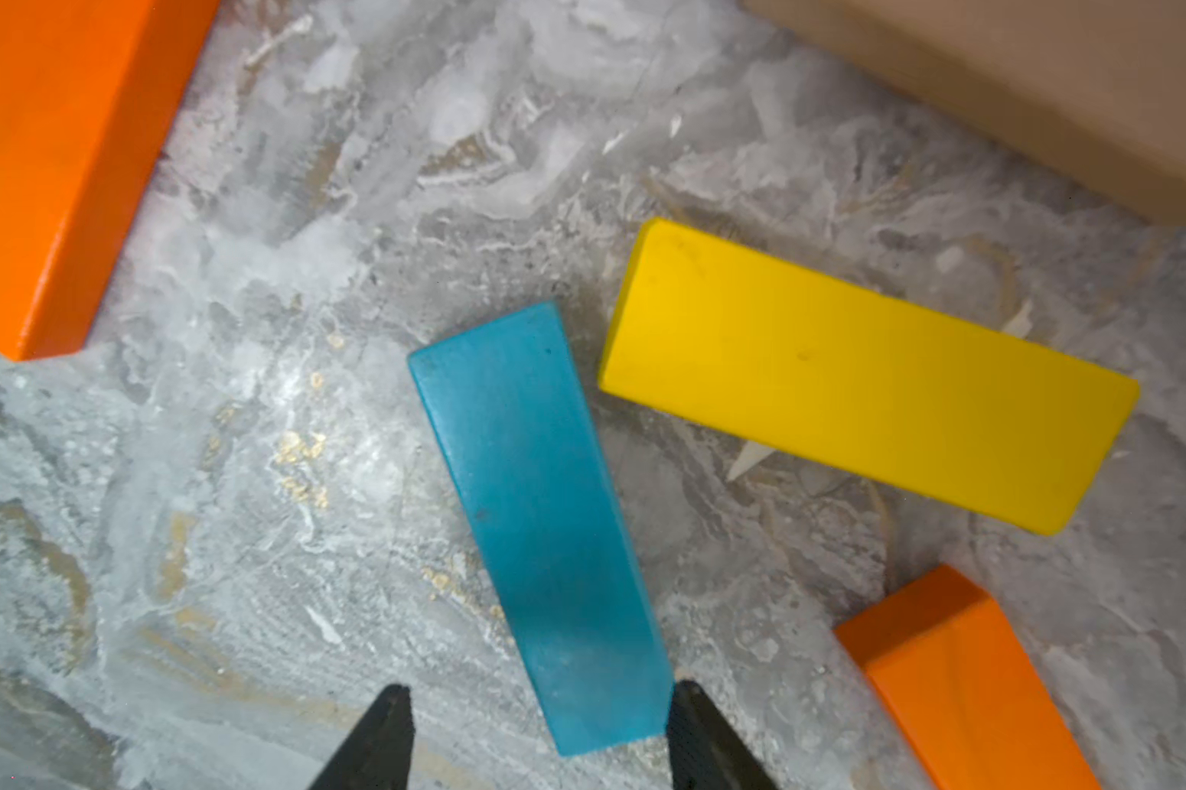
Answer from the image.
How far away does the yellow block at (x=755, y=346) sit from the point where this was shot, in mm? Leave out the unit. 91
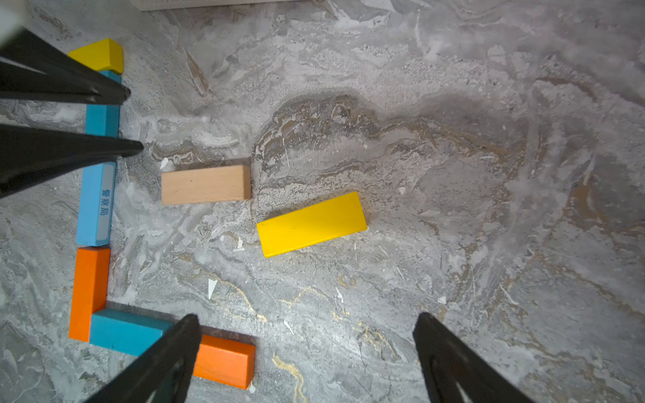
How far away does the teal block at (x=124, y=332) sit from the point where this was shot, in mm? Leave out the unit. 225
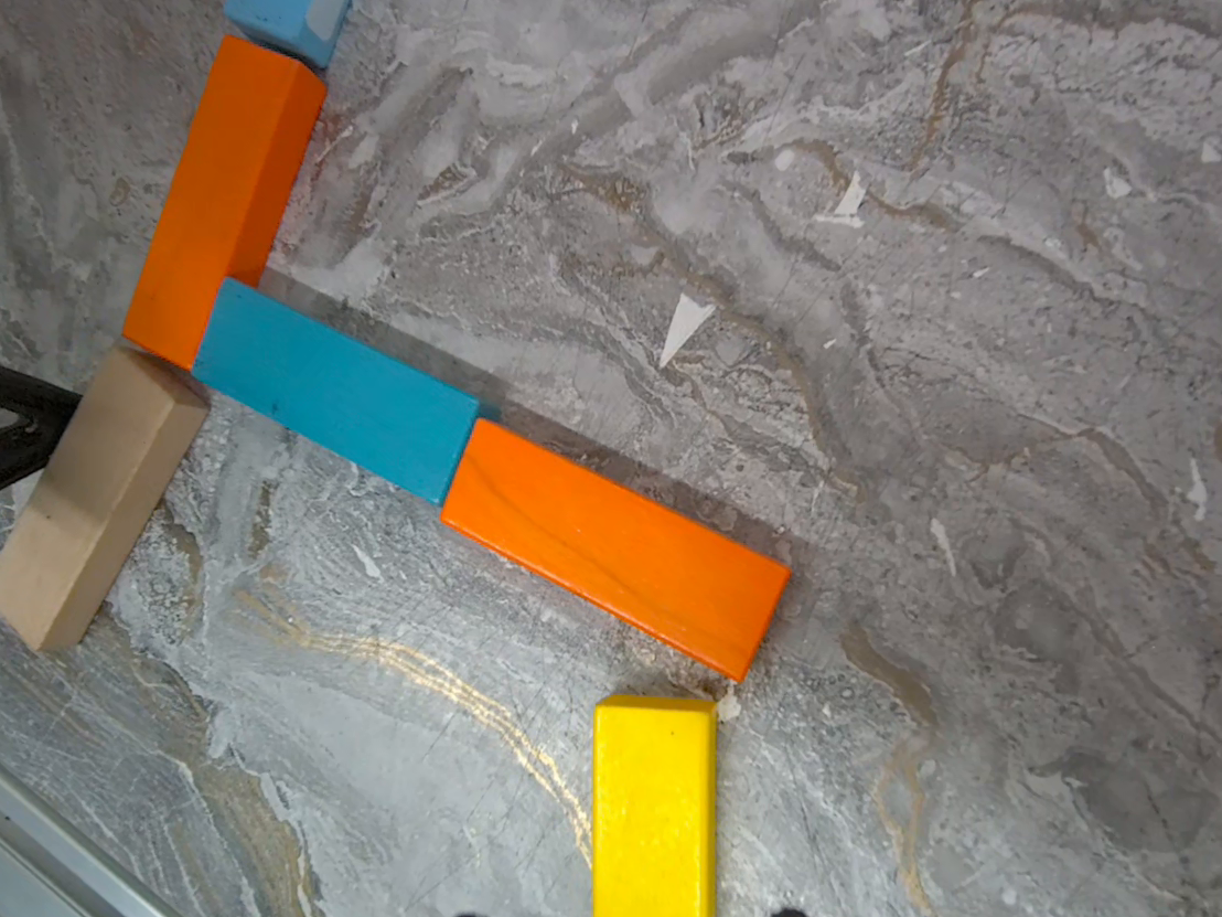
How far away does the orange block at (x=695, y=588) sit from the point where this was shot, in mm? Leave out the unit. 182
